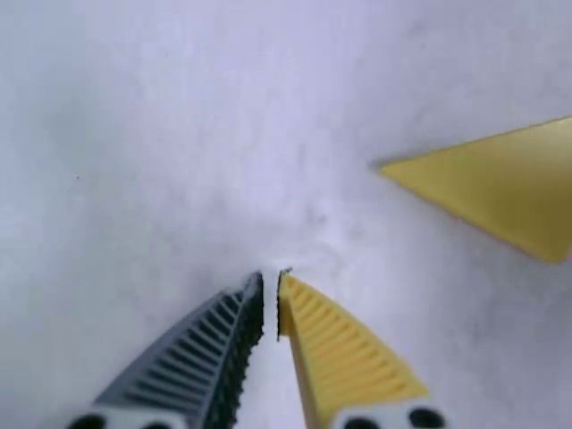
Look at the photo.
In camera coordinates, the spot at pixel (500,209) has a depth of 13.1 cm.
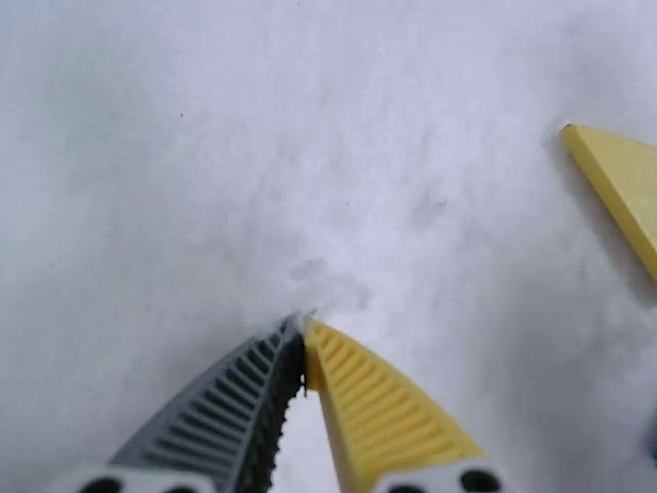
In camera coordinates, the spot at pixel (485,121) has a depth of 15.1 cm.
